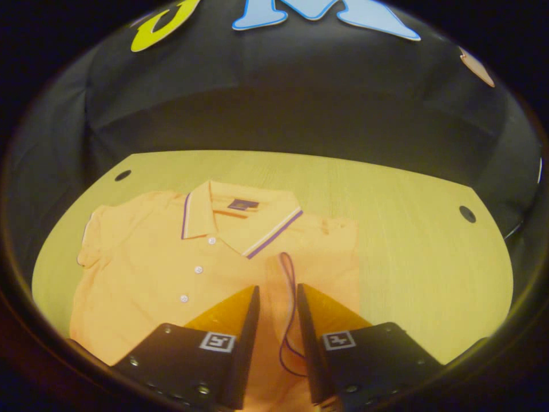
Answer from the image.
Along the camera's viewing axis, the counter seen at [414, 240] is 7.1 in out.
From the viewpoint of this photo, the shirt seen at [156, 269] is 6.1 in away.
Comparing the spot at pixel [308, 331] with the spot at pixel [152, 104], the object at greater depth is the spot at pixel [152, 104].
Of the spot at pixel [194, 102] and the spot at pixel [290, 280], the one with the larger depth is the spot at pixel [194, 102].
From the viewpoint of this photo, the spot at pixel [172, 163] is 13.4 in away.
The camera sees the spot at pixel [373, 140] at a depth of 11.7 in.
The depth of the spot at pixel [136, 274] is 5.7 in.
